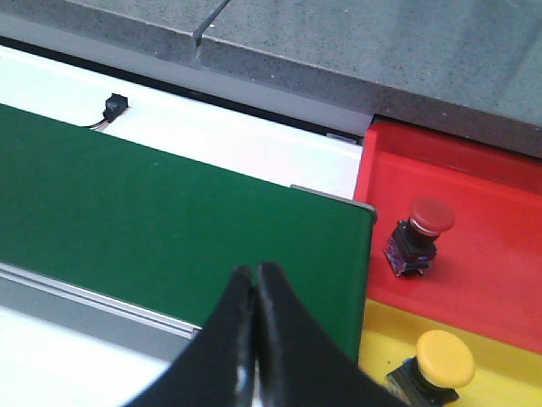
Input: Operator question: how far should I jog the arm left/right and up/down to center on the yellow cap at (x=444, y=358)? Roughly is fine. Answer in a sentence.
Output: The gripper is lined up with the yellow cap at (x=444, y=358) once it moves 5 inches to the right and 6 inches down.
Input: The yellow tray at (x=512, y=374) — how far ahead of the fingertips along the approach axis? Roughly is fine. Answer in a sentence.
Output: Depth-wise, along the approach, the yellow tray at (x=512, y=374) lies in front of the fingers by 8 inches.
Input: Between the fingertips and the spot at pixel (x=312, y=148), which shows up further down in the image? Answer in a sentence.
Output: In the image, the fingertips appear further down.
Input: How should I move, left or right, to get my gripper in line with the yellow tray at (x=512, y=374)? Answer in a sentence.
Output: In the photo, the yellow tray at (x=512, y=374) is found to the right of the gripper.
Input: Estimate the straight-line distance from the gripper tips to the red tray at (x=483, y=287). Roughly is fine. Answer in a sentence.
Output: The red tray at (x=483, y=287) lies roughly 15 inches from the fingertips.
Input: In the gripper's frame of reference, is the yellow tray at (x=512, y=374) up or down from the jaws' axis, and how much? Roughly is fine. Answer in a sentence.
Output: The up/down offset of the yellow tray at (x=512, y=374) from the tool axis, in the gripper's frame, is 8 inches down.
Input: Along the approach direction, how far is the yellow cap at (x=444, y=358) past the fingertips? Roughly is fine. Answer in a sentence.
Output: In the pointing direction, the distance still to close between the jaws and the yellow cap at (x=444, y=358) is 5 inches.
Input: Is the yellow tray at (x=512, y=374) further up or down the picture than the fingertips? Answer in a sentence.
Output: The yellow tray at (x=512, y=374) is further down in the picture.
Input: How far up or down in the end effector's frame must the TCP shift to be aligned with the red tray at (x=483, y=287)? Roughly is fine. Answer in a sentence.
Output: The TCP, moving up or down in gripper coordinates to center on the red tray at (x=483, y=287), needs to go 7 inches down.
